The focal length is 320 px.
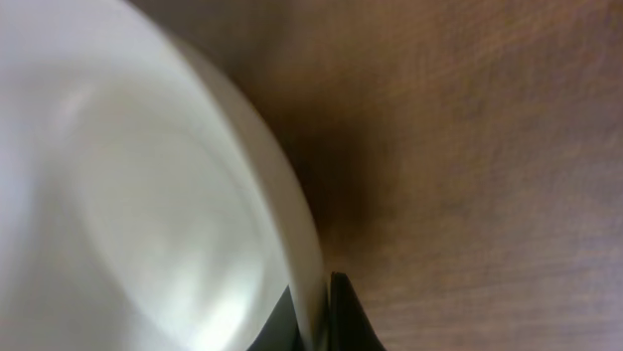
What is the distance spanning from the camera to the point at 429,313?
115 millimetres

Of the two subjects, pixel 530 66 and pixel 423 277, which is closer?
pixel 530 66

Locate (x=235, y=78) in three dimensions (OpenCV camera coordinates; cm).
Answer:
(-3.2, -4.1, 13.5)

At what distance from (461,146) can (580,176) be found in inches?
1.27

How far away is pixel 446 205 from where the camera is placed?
0.11 metres

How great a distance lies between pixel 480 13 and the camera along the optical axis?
0.310 feet

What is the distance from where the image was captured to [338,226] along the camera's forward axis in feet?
0.41

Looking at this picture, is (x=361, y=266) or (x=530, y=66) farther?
(x=361, y=266)

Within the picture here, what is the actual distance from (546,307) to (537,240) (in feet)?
0.07

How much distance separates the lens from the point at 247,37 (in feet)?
0.43

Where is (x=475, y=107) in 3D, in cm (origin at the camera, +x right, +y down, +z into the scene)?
(5.1, -2.1, 9.9)

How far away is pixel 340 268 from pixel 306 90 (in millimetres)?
70

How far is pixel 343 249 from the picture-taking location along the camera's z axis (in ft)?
0.41

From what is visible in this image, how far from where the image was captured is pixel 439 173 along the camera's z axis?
0.349ft

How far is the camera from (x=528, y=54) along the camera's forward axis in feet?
0.30

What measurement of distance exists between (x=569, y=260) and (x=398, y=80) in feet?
0.24

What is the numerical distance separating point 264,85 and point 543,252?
11.2 centimetres

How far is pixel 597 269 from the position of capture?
0.09 m

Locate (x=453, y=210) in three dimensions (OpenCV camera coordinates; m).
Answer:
(0.047, 0.011, 0.106)

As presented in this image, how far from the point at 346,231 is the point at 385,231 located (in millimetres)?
15

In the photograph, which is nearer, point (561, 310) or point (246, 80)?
point (561, 310)
